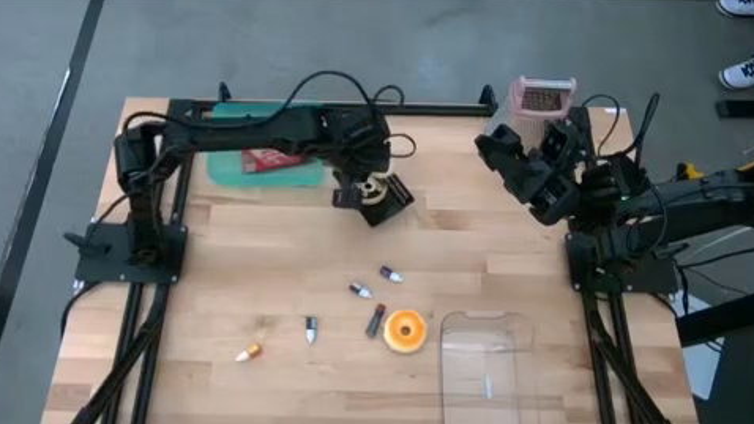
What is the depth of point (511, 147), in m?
0.706
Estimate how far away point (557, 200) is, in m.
0.616
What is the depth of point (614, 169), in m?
0.665
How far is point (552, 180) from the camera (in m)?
0.684
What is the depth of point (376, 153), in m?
0.882
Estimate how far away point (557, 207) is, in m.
0.616
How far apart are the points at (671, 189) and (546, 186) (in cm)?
22.7
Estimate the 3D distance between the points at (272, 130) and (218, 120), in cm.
7.7
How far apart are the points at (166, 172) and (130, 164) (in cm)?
4.8
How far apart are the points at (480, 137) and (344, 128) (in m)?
0.229
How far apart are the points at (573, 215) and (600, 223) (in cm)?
4.1
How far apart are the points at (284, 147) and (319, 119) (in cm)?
7.1
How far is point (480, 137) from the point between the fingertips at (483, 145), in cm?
2.4
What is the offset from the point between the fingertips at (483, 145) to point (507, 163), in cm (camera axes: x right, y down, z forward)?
2.6, 2.3, -1.7
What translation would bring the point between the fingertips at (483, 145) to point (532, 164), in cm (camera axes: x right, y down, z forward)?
6.2, 2.5, -0.6
